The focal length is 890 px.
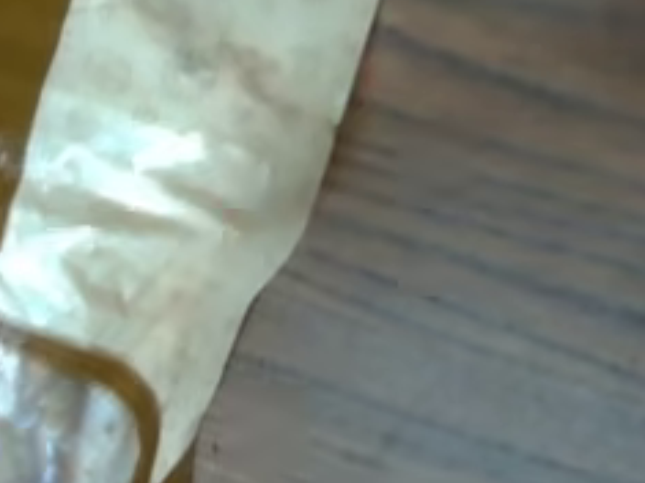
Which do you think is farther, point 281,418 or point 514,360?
point 281,418

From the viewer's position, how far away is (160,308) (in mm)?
161

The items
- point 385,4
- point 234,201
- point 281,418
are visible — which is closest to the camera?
point 385,4

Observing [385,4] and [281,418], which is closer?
[385,4]

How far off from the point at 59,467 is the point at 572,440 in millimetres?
98

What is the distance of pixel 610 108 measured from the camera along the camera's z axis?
13.0 cm

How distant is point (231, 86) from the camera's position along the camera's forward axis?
0.486 feet

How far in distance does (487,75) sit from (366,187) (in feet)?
0.091

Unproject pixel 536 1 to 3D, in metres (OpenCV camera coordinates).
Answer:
(0.030, -0.034, 0.128)

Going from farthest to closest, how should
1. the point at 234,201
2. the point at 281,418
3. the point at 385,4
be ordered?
the point at 281,418
the point at 234,201
the point at 385,4

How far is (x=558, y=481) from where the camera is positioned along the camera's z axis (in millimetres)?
160

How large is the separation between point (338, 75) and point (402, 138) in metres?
0.014

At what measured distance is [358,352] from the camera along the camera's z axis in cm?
16.4

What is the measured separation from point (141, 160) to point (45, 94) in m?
0.019

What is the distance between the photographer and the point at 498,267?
14.7 centimetres

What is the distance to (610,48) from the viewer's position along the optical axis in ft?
0.417

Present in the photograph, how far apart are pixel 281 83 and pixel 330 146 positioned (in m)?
0.013

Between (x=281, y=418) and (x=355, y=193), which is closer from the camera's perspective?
(x=355, y=193)

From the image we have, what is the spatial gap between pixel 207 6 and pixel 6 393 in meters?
0.082

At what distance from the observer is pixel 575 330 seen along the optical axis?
14.7 cm

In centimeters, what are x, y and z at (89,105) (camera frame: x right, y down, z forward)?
(-3.9, -2.2, 14.7)

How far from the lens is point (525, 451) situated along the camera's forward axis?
0.160m

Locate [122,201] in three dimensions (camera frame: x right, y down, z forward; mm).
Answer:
(-34, -7, 151)
